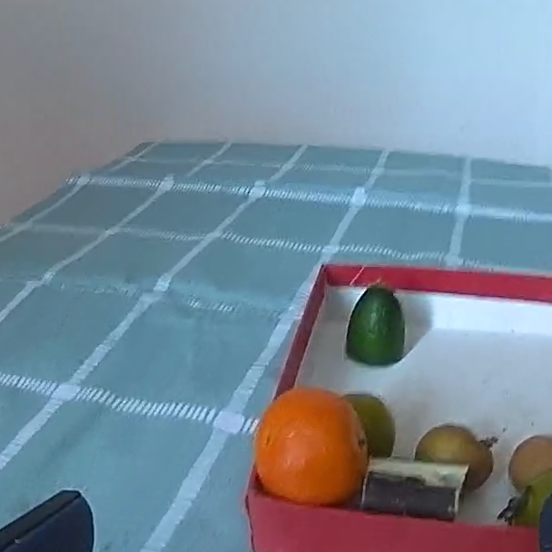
Is the width of the small orange at pixel <307, 439> above 9 centimetres? Return a boolean.

False

Teleop here, how wide is the green fruit at pixel <378, 325> so I can set the jaws?

The green fruit at pixel <378, 325>: about 2.8 centimetres.

